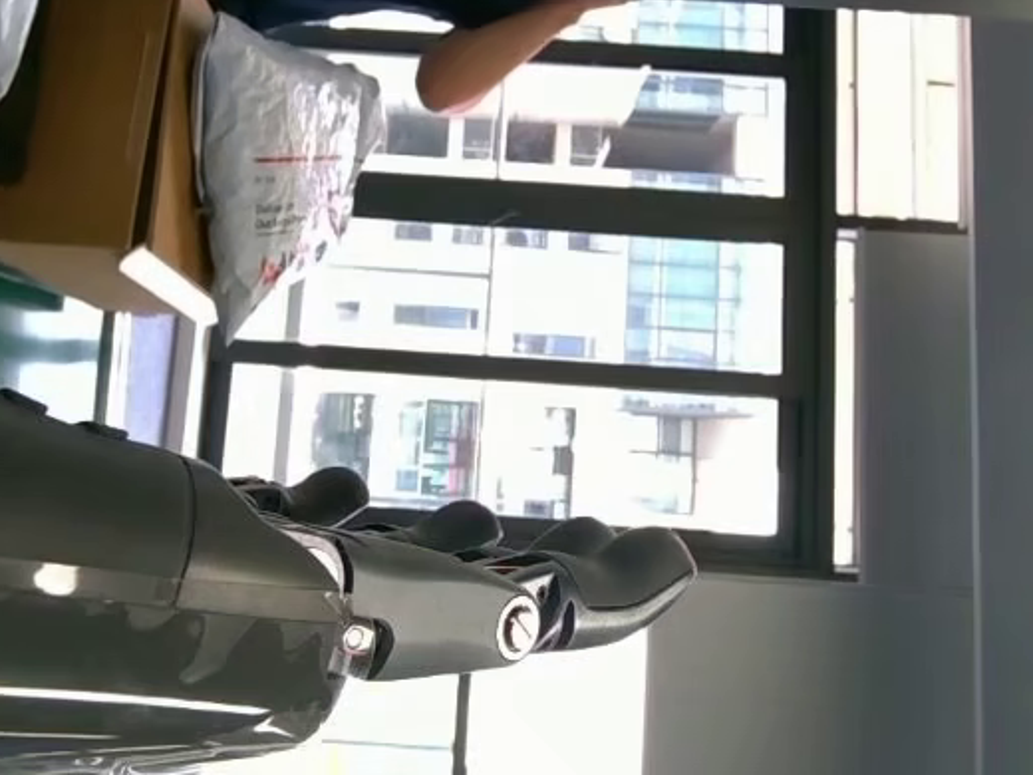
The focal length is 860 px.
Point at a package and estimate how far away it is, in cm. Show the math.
Pixel: (293, 128)
Edges: (212, 284), (309, 53)
Size in the image = sqrt((309 - 212)^2 + (284 - 53)^2) = 251 px
Real size ≈ 20.7 cm
Distance = focal length * real size / size in the image = 860 * 20.7 / 251 = 70.9 cm
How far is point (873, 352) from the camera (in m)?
3.054
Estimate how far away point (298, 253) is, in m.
0.700
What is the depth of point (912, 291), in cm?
306.1
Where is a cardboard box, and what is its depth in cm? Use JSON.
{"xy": [98, 227], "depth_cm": 57.3}
